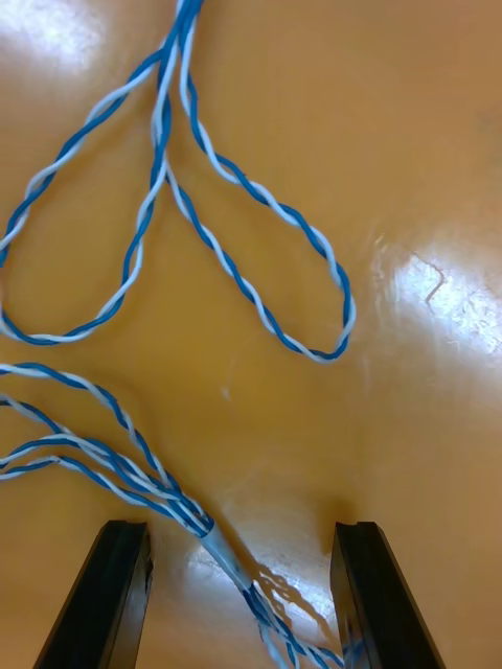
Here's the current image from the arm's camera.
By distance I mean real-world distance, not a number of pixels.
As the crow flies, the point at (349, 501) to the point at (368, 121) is 3 in.
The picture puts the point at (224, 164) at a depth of 3 in.
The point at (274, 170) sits 3 in from the camera.
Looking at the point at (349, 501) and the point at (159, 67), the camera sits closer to the point at (159, 67).
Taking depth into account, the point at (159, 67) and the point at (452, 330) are 3 in apart.
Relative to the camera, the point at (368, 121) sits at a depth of 3 in.
